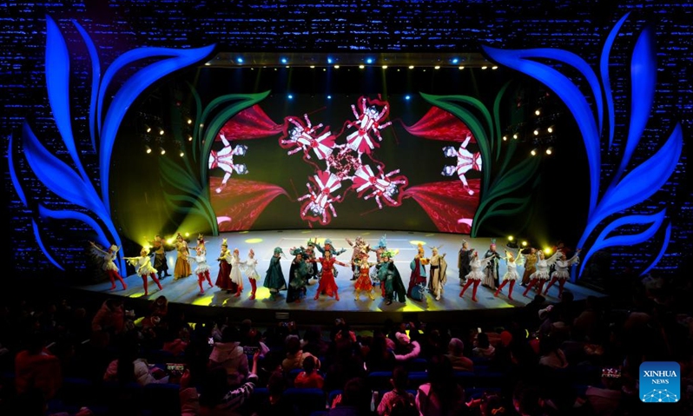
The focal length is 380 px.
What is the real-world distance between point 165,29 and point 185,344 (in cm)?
577

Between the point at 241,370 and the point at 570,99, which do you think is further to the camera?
the point at 570,99

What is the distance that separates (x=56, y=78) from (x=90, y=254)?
3.63 m

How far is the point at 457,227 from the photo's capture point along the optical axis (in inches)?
571

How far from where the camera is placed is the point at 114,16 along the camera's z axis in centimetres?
729

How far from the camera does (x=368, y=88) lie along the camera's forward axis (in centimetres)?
1224

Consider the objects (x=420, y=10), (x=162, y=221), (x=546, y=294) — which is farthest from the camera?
(x=162, y=221)

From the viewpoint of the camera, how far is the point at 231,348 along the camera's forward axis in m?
3.77

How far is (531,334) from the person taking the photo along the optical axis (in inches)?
235

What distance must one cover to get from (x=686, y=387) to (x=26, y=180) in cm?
1089

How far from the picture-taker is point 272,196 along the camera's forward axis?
1455 centimetres

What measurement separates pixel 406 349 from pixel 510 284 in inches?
162

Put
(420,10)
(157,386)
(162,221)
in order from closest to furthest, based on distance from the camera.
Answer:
1. (157,386)
2. (420,10)
3. (162,221)

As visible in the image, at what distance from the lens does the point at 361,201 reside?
14.5 m

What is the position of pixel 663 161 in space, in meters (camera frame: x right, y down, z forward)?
(6.37, -0.92, 7.69)

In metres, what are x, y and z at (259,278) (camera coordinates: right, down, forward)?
(-1.78, 1.44, 7.84)

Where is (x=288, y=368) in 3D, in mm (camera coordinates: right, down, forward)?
(-596, 1660, 3963)

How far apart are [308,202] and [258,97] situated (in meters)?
4.20

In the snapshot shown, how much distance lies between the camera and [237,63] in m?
11.0

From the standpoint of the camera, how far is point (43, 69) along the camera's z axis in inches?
300

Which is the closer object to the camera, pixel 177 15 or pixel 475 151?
pixel 177 15

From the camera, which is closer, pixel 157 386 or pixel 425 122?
pixel 157 386

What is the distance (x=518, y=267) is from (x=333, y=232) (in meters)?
6.87
